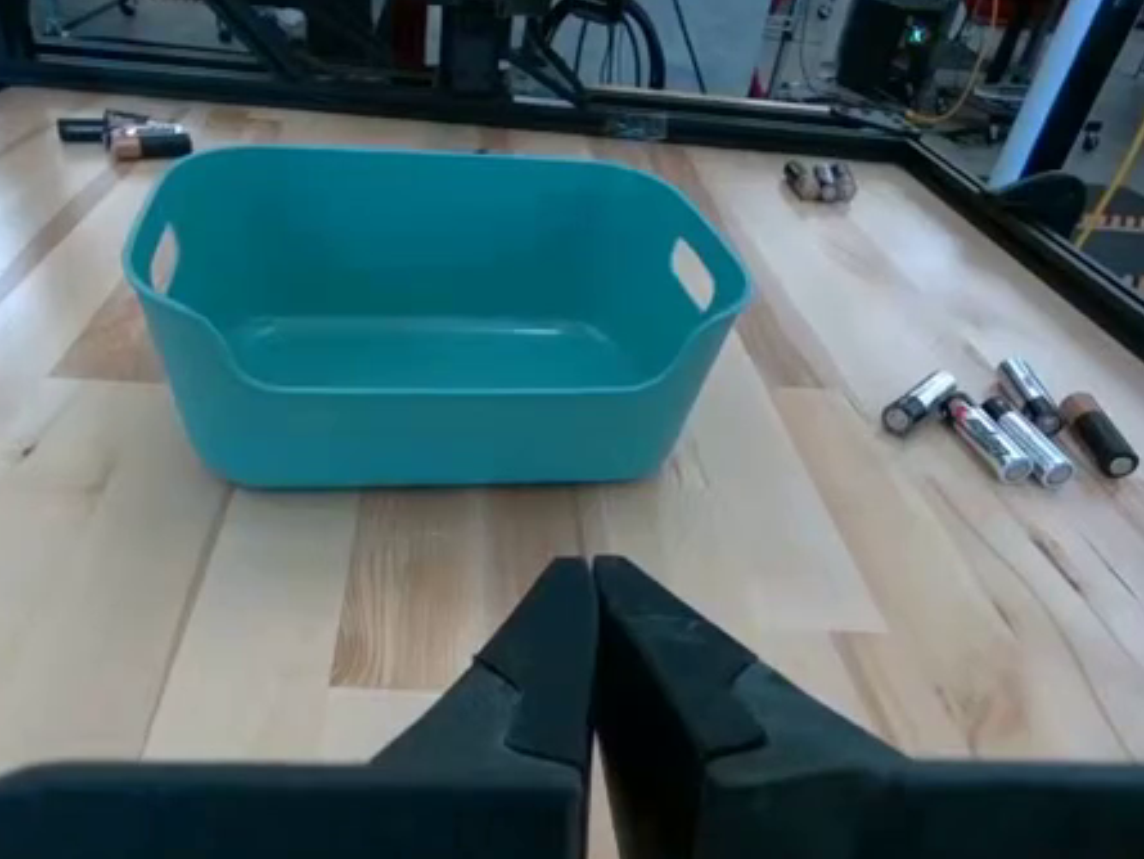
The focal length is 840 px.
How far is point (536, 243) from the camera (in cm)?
40.1
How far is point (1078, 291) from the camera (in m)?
0.500
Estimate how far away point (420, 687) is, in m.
0.234
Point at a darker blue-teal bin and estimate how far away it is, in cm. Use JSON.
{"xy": [433, 327], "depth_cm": 39.2}
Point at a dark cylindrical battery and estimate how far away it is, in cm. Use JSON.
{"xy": [1091, 423], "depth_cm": 36.5}
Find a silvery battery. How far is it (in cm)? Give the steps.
Pixel: (988, 438)
Edge pixels: (949, 397), (1023, 476)
Apparent size = √((1023 − 949)² + (476 − 397)²) = 108 px
True size ≈ 4.7 cm
Depth = focal length × true size / apparent size = 840 × 4.7 / 108 = 36.6 cm
